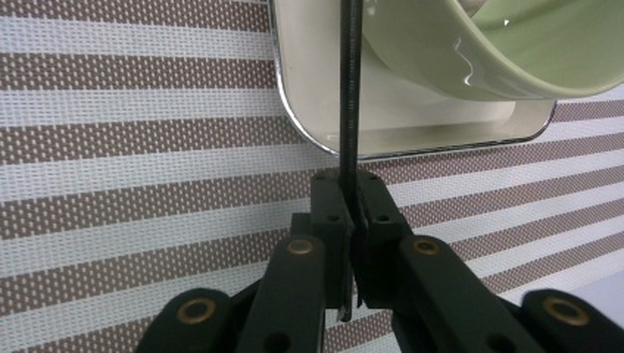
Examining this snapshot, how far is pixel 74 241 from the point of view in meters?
0.101

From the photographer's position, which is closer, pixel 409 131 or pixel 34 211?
pixel 34 211

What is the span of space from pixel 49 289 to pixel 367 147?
0.119m

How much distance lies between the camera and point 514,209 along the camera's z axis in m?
0.181

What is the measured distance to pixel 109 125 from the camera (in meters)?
0.106

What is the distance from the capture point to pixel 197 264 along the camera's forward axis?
116 mm

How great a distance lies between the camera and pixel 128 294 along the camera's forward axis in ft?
0.351

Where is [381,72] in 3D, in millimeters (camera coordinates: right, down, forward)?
(32, -47, 143)

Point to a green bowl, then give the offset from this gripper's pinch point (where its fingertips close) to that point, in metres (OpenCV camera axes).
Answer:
[471, 50], offset (0.031, -0.039, -0.030)

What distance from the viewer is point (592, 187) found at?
8.28 inches

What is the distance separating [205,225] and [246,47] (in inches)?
2.75

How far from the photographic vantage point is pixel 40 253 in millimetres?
98

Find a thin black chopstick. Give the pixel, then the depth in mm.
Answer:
[351, 88], 87 mm

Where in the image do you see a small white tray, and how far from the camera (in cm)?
(324, 111), 13.2 cm

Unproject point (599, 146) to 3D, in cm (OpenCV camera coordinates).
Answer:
(19.5, -2.0, 21.4)

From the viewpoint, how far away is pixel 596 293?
0.210 meters

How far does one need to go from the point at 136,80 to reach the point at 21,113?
0.112ft

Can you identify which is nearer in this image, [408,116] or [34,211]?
[34,211]

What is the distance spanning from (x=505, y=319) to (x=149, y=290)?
10.6 cm
